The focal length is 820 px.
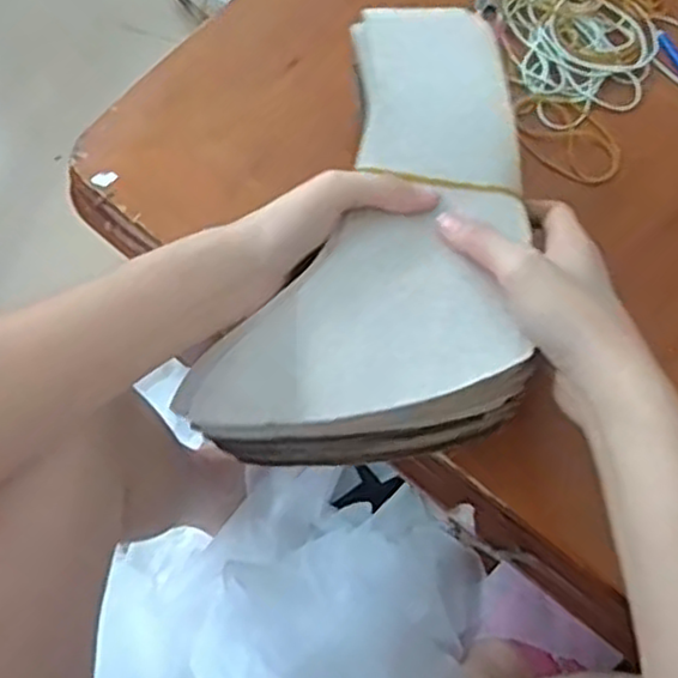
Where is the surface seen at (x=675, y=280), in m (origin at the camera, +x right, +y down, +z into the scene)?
(0.206, -0.037, 0.517)

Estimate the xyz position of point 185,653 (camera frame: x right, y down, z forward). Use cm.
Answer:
(-13.6, 27.4, 73.3)

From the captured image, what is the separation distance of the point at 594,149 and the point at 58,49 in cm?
85.6

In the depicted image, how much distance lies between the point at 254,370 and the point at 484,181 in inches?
6.08

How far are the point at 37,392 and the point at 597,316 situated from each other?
0.243 m

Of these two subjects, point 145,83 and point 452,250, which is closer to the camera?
point 452,250

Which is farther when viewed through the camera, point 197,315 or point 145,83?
point 145,83

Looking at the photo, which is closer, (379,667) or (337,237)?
(337,237)

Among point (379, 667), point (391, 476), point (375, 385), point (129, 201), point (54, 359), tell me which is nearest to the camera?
point (54, 359)

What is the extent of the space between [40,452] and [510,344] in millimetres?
222

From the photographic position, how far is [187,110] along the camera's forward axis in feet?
1.858

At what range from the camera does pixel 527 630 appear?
2.363ft

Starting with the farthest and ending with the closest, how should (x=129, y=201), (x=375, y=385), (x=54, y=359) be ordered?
(x=129, y=201), (x=375, y=385), (x=54, y=359)

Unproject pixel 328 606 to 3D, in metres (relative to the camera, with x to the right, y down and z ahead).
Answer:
(-0.009, 0.209, 0.664)

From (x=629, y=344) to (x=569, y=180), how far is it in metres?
0.215

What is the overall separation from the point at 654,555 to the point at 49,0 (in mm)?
1152

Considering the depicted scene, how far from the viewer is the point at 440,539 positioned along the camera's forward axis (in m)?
0.740

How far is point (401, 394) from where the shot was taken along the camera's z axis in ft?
1.264

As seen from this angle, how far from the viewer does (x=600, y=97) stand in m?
0.570

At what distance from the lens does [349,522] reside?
0.749m

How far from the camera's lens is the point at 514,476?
1.979 ft

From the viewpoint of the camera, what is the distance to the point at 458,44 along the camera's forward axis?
0.462 metres

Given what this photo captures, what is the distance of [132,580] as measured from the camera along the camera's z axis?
0.770 metres
